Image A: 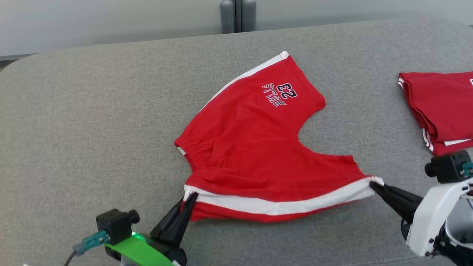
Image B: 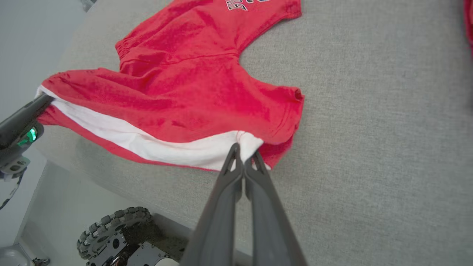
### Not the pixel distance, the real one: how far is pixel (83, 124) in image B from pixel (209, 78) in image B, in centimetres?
15.5 cm

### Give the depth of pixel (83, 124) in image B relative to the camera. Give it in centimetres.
20.3 cm

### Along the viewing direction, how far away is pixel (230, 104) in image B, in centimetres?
21.4 cm

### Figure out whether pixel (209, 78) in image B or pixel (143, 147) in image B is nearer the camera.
Pixel (143, 147) in image B

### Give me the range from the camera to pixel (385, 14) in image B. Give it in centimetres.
19.5 cm

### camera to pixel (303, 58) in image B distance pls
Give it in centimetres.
20.7 cm

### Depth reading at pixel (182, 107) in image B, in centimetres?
22.6 cm

